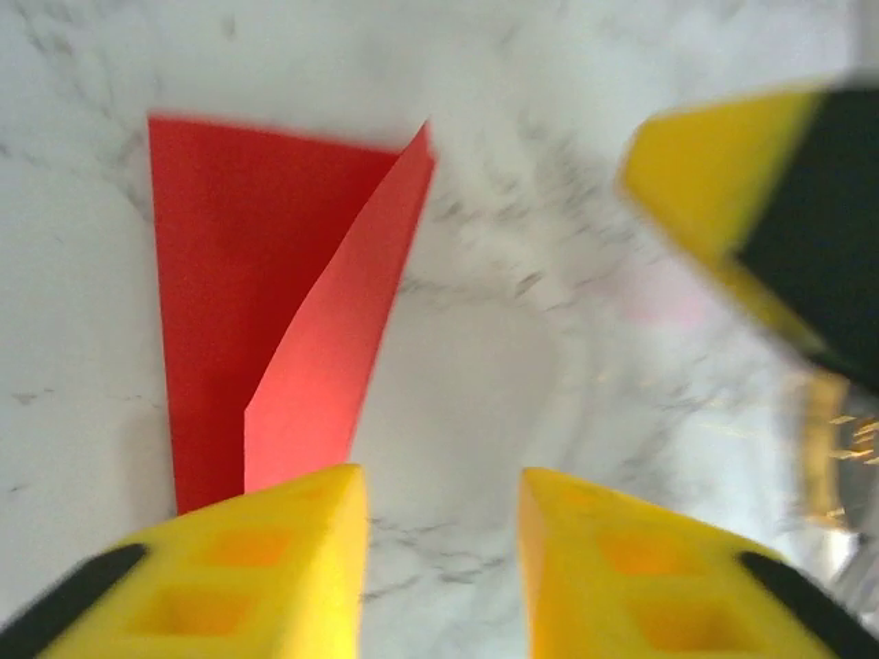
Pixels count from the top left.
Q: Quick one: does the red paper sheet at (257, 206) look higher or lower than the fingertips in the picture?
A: higher
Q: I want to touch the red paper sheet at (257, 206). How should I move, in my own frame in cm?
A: 4.9 cm left; 3.1 cm up; 6.8 cm forward
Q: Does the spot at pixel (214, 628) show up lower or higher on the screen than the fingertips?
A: lower
